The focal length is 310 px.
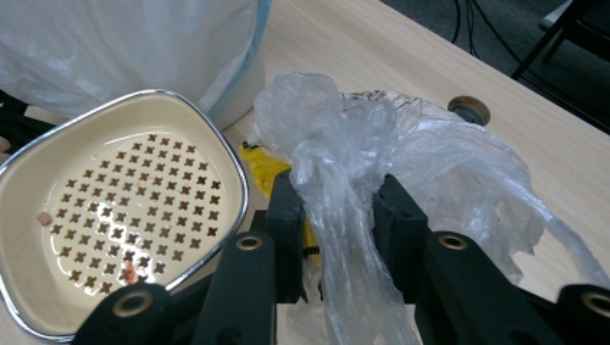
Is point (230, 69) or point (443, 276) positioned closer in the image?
point (443, 276)

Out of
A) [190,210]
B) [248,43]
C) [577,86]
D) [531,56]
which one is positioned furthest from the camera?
[577,86]

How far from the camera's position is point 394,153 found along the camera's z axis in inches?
4.24

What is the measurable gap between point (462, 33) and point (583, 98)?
20.50 inches

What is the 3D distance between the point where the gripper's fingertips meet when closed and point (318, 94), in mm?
36

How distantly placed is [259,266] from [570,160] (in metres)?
0.41

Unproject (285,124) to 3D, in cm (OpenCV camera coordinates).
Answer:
(-0.7, -1.7, 11.4)

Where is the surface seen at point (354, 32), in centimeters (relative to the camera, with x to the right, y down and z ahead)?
(7.1, -19.7, 43.9)

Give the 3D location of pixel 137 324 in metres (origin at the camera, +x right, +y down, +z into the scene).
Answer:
(-0.029, 0.026, 0.053)

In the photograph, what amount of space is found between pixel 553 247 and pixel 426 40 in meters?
0.29

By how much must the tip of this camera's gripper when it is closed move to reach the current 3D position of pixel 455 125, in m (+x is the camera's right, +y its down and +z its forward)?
(0.053, -0.026, 0.015)

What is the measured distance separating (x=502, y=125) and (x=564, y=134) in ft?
0.23

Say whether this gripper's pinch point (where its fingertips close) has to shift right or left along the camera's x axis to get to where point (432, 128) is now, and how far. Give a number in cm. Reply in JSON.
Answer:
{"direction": "right", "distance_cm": 4.2}

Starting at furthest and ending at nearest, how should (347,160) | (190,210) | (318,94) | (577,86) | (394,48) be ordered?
(577,86)
(394,48)
(190,210)
(318,94)
(347,160)

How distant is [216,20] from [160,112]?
0.08 metres

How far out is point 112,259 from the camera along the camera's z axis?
0.645 ft

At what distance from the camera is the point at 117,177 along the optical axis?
22.3 cm

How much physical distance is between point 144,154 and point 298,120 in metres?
0.17

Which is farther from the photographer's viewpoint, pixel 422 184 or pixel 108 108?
pixel 108 108

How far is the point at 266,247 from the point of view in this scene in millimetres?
69

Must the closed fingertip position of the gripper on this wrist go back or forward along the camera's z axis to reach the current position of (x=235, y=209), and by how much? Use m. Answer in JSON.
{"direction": "forward", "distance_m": 0.088}

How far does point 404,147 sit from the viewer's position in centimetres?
11.7

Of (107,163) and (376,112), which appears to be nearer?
(376,112)

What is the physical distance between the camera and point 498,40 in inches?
52.61

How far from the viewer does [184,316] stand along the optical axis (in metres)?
0.06

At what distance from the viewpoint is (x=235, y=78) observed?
0.27 metres

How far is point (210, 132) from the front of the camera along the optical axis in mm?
214
